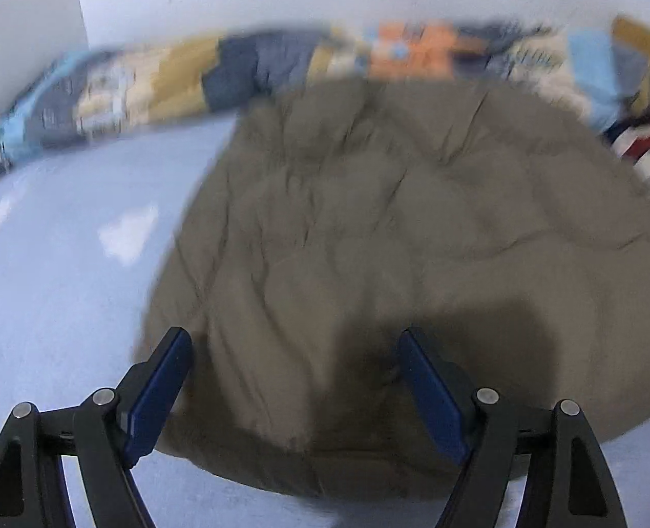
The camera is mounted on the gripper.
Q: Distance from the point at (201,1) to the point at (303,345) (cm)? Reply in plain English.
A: It's about 100 cm.
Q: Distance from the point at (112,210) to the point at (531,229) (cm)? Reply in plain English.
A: It's about 40 cm.
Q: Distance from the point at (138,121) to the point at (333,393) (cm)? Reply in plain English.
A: It's about 55 cm.
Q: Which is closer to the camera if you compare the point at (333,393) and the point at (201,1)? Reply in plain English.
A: the point at (333,393)
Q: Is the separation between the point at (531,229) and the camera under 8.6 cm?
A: No
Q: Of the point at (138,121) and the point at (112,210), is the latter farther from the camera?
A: No
